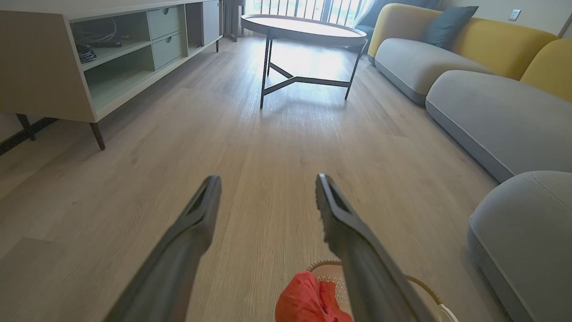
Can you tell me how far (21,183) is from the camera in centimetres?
79.8

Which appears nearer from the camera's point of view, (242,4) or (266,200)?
(266,200)

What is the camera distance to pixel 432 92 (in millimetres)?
1645

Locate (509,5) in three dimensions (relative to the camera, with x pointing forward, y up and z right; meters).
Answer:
(2.082, 1.420, 2.041)

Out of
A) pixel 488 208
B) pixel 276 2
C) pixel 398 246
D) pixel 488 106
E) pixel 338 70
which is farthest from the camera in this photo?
pixel 276 2

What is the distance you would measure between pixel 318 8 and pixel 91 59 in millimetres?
3454

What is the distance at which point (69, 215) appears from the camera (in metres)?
0.728

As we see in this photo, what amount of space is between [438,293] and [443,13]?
2.808 meters

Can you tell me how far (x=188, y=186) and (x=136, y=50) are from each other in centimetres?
89.3

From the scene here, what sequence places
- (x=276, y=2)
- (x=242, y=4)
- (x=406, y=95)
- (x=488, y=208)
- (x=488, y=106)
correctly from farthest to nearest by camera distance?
1. (x=276, y=2)
2. (x=242, y=4)
3. (x=406, y=95)
4. (x=488, y=106)
5. (x=488, y=208)

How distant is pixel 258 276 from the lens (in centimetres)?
65.7

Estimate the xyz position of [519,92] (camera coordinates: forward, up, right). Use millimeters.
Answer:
(1195, 347, 1185)

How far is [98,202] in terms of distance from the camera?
78.5 centimetres

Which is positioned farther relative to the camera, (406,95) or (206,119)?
(406,95)

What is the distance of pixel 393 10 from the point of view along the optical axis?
250.6 cm

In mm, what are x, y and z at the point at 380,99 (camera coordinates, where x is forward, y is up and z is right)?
(1884, 488, 740)

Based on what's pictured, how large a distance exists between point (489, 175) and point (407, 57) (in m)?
1.242

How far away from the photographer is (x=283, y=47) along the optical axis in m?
2.982

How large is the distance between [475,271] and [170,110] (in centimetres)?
153.1

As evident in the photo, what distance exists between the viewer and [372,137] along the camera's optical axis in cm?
136.7

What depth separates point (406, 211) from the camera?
931 millimetres

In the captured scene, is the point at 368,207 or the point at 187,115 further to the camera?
the point at 187,115

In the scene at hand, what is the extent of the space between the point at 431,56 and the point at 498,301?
1.732 metres
